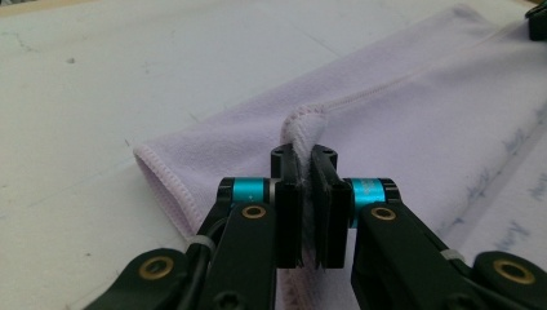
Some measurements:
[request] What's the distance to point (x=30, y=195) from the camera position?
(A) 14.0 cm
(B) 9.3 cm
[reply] A
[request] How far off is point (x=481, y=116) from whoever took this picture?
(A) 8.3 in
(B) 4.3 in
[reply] A
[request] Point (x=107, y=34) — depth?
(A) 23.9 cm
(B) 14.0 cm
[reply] A
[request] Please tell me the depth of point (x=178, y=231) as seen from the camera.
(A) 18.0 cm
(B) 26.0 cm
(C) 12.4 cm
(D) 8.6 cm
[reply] C
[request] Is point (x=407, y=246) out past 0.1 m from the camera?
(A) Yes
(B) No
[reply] B
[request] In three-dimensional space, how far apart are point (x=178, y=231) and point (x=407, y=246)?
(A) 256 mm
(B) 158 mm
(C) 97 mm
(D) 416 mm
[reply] C
